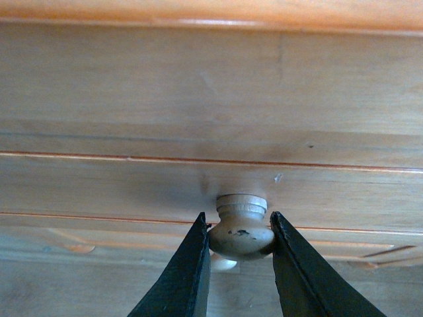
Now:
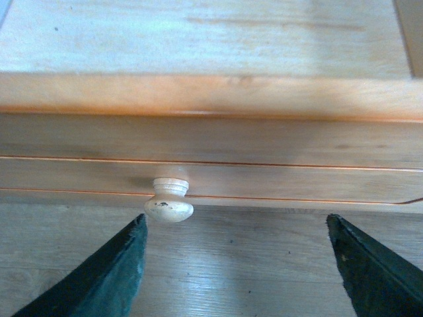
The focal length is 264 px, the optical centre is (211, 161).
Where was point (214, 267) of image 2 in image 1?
out of view
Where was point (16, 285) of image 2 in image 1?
out of view
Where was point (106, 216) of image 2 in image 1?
out of view
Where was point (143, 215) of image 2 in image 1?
on the gripper
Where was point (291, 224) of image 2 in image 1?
out of view
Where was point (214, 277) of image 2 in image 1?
out of view
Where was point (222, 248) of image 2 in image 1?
out of view
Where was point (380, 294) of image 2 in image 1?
on the gripper
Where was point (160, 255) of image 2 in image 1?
out of view
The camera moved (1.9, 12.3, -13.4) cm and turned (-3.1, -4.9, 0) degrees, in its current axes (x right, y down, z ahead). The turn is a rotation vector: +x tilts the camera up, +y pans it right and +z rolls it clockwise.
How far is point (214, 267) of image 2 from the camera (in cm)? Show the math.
In image 1: out of view, so can't triangulate
Estimated depth ≈ 45.4 cm
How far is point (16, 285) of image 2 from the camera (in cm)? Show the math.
In image 1: out of view, so can't triangulate
Estimated depth ≈ 45.9 cm
